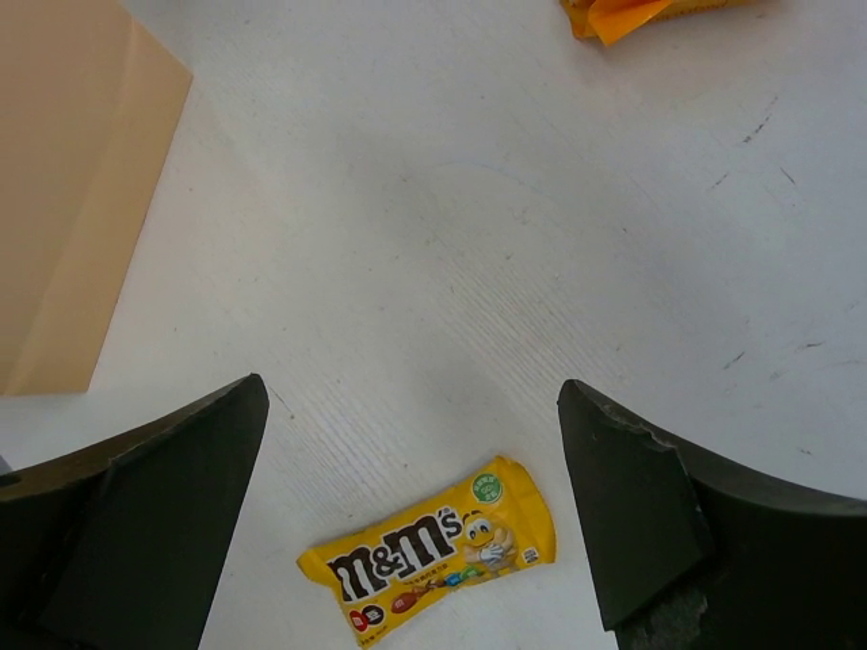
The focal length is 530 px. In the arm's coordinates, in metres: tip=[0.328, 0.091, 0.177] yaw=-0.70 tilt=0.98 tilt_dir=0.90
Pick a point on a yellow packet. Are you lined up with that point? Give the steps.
Yellow packet: pixel (485, 528)
Spot straight below the gripper: (435, 386)
Error right in the picture ≈ 0.028 m
Error up in the picture ≈ -0.076 m
Picture right, in the arm's axes = (cos(yaw), sin(yaw)) = (cos(-0.70), sin(-0.70)) = (0.765, -0.644)
Picture up, in the arm's axes = (-sin(yaw), cos(yaw)) = (0.644, 0.765)
Move = error right × picture right + error up × picture up = 0.028 × (0.765, -0.644) + (-0.076) × (0.644, 0.765) = (-0.028, -0.076) m
New position = tip + move = (0.328, 0.091) + (-0.028, -0.076) = (0.300, 0.015) m
Distance to move = √((-0.028)² + (-0.076)²) = 0.081 m
Lined up (within 0.02 m)? 0.081 ≥ 0.02, so no
